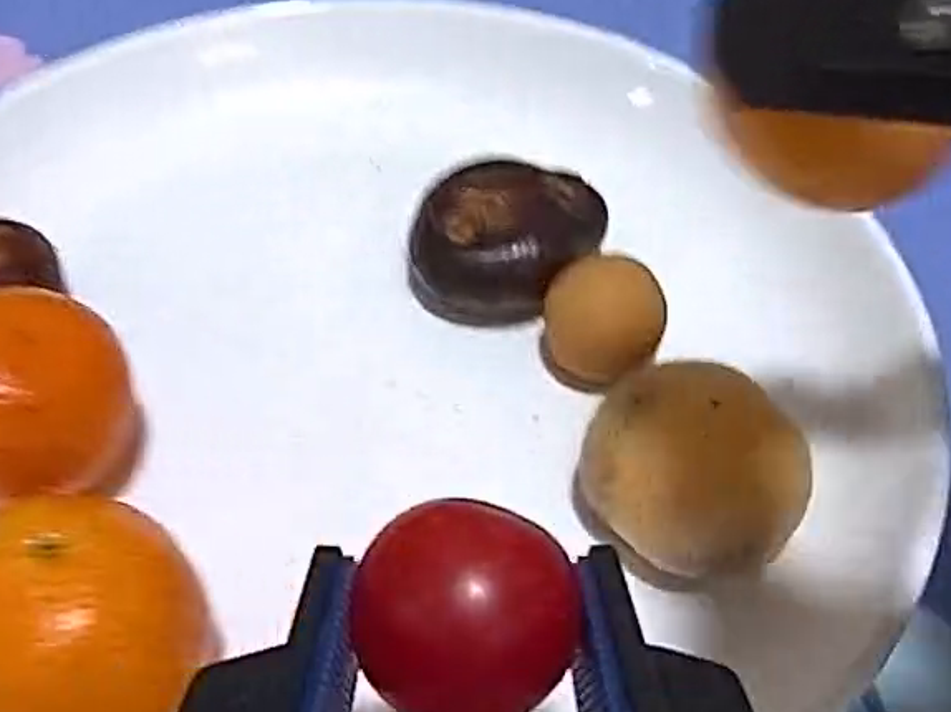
Query: How far into the scene is the small tan ball near <605, 317>, counting from the camera in cm?
Result: 21.4 centimetres
Query: Between the white plate near <211, 133> and the larger tan fruit near <695, 469>, which is further from where the shot was taken?
Result: The white plate
Query: How wide must the gripper open to fit around the red tomato near <466, 635> in cm?
Result: 2.7 centimetres
Query: Please report the distance between the lens and the red tomato near <466, 635>. In cm, please.
Result: 10.8 centimetres
